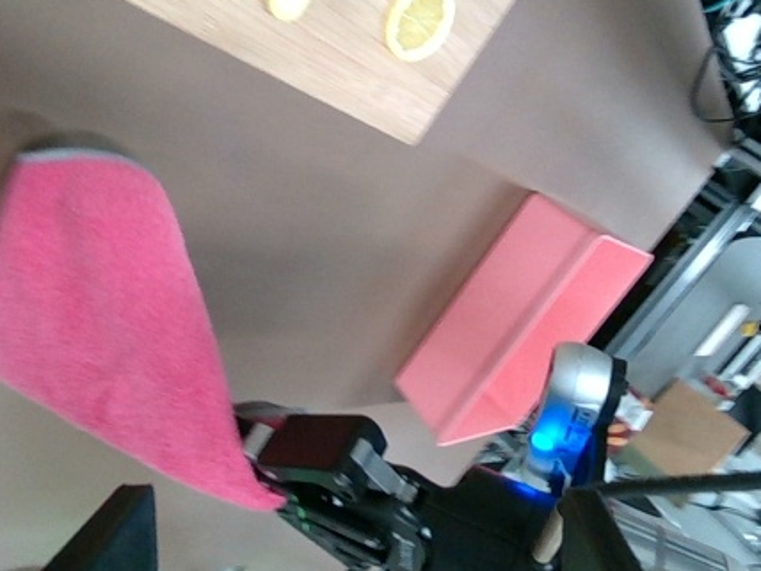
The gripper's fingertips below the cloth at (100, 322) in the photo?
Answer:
yes
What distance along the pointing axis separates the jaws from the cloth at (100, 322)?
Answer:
about 24.1 cm
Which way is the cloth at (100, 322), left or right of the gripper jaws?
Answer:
left
